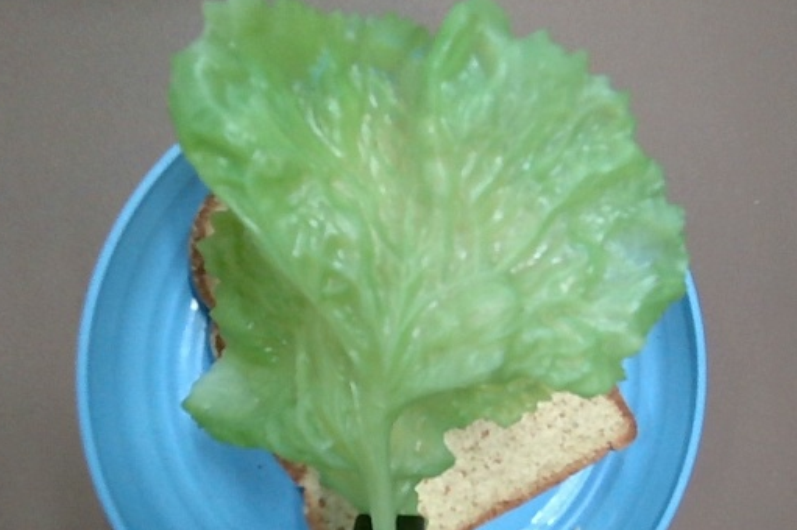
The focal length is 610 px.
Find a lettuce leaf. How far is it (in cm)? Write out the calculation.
Pixel: (429, 300)
Endpoints: (170, 82), (603, 394)
Span in pixels = √((603 - 170)² + (394 - 82)²) = 534 px
Physical span ≈ 10.4 cm
Distance = focal length · physical span / span in pixels = 610 · 10.4 / 534 = 11.9 cm
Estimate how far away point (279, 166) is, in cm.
11.1
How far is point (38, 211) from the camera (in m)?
0.198
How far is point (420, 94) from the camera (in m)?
0.115
